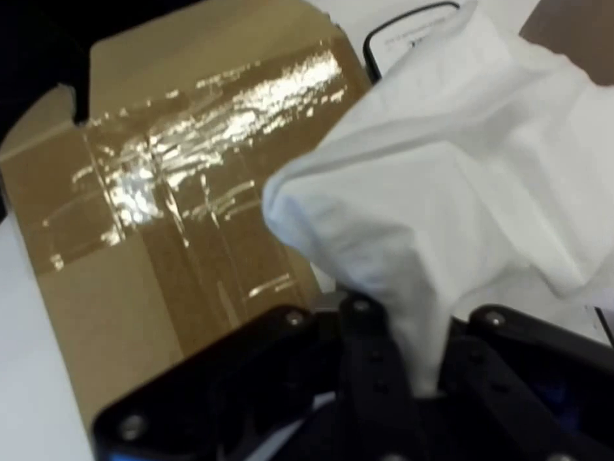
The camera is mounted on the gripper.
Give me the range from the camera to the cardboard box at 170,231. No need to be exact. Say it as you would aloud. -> Nineteen centimetres
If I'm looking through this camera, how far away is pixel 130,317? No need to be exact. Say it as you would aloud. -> Eighteen centimetres
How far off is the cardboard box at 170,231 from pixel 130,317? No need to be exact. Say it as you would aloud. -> Four centimetres
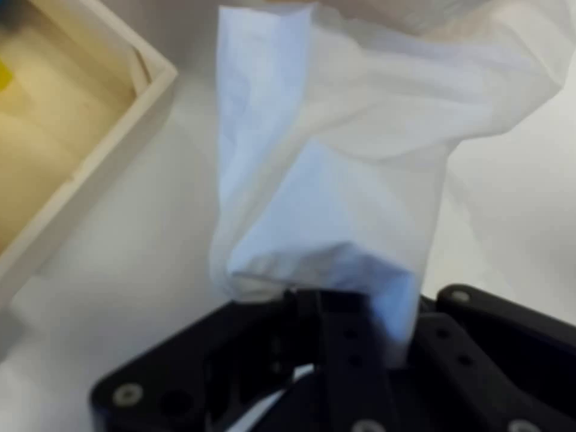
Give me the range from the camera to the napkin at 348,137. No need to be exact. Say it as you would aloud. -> Twelve centimetres
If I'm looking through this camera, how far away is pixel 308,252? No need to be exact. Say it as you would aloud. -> Twelve centimetres
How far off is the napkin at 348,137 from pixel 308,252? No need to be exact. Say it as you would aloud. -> Three centimetres
